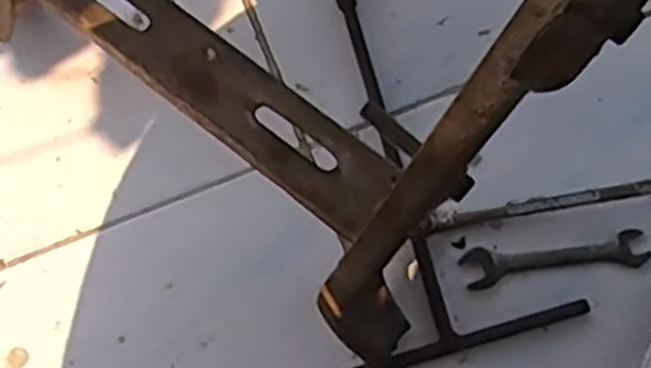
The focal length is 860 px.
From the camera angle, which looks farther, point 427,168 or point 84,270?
point 84,270

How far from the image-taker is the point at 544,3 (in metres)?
0.287

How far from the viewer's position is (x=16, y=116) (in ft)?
2.028

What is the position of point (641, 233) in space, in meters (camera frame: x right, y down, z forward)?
(0.222, 0.035, 0.604)

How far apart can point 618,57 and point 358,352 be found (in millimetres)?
287

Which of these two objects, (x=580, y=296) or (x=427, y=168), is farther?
(x=580, y=296)

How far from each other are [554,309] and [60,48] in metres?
0.396

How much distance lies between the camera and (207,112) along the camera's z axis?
491 millimetres

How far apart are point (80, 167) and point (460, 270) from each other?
0.279 meters

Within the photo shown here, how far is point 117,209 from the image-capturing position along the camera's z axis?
1.999 feet

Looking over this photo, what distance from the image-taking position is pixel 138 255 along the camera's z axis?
0.605 meters

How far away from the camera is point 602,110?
62.9 cm

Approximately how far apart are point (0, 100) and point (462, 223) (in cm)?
34.0

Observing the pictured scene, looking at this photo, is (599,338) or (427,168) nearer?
(427,168)

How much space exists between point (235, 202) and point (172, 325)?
0.095 metres

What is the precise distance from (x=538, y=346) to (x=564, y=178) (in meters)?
0.122

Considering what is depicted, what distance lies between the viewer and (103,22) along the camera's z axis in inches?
19.84

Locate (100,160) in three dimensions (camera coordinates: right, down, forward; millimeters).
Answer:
(-161, -17, 616)

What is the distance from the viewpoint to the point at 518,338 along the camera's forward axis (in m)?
0.595

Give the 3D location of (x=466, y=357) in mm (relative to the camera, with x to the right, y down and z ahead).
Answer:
(96, 118, 592)

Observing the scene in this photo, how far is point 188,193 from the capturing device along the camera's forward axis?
0.611 meters
